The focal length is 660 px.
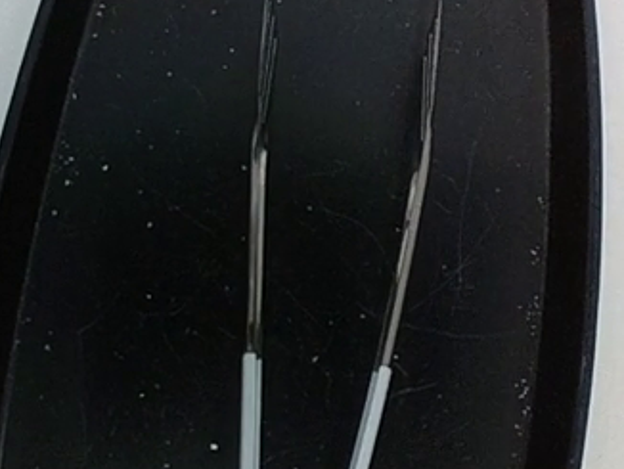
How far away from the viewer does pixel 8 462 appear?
234mm

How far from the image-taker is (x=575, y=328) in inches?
9.48

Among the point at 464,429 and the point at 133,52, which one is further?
the point at 133,52

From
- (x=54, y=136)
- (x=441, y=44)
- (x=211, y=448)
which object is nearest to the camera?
(x=211, y=448)

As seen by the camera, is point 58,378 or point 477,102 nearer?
point 58,378

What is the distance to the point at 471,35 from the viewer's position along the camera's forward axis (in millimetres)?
287

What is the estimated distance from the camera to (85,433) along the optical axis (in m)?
0.239

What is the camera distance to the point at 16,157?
0.796 feet

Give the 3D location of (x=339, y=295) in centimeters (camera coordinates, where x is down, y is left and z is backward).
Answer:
(2.4, -1.1, -25.7)

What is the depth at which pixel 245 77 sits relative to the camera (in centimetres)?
27.6

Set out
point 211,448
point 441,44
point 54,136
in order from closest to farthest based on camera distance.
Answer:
1. point 211,448
2. point 54,136
3. point 441,44

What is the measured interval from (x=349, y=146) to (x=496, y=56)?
8.3 centimetres

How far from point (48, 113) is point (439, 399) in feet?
0.650

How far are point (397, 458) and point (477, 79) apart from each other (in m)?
0.164

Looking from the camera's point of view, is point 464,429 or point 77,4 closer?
point 464,429

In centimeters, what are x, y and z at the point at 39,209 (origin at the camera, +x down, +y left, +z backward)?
(-1.1, 11.3, -25.7)

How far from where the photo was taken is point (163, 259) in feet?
0.841

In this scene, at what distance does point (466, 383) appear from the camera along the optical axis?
252mm

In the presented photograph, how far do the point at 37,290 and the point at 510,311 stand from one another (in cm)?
19.3

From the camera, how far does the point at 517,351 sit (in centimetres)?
25.7

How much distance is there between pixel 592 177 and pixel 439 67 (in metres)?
0.082

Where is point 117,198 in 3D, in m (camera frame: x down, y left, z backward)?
(-0.015, 0.079, -0.261)

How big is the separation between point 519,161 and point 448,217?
4.2 centimetres
